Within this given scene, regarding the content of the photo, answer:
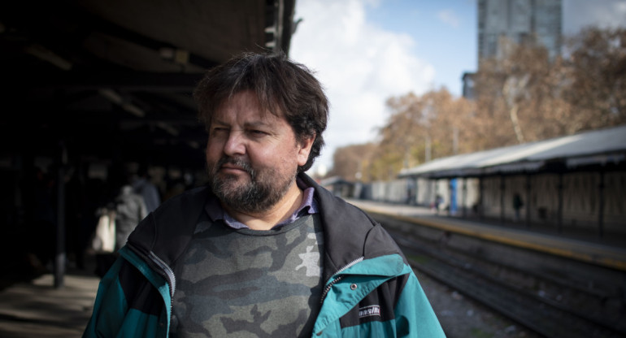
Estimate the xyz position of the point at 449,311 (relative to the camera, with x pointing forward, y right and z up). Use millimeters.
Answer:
(8258, 2696, -2824)

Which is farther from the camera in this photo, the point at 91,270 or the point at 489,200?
the point at 489,200

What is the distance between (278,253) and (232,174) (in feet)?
1.12

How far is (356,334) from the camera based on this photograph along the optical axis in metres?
1.47

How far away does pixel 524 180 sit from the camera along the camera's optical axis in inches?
890

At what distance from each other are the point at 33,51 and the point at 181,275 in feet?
13.1

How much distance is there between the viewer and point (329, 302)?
1448mm

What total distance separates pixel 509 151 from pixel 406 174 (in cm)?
884

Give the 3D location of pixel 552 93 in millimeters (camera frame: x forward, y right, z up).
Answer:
(30562, 17540, 5509)

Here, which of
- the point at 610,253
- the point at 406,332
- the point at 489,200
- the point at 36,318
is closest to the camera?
the point at 406,332

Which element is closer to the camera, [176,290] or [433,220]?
[176,290]

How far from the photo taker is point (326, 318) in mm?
1429

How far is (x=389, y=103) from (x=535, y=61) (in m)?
22.0

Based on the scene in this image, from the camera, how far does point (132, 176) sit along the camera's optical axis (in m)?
5.39

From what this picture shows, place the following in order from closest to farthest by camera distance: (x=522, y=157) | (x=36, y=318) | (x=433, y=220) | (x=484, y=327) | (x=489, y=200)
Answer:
1. (x=36, y=318)
2. (x=484, y=327)
3. (x=522, y=157)
4. (x=433, y=220)
5. (x=489, y=200)

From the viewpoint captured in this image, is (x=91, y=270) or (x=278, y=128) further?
(x=91, y=270)

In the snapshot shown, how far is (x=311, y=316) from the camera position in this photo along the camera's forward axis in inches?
58.2

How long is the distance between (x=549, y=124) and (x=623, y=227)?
15387mm

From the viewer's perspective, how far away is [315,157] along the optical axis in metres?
1.92

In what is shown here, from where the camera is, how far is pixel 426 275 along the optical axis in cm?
1166

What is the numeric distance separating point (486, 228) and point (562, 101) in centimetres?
1699

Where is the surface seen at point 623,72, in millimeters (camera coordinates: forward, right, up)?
(23141, 17249, 5344)

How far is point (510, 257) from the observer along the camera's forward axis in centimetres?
1310
